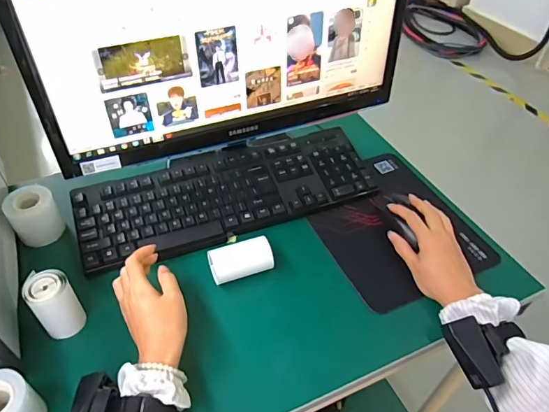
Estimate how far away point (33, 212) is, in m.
0.589
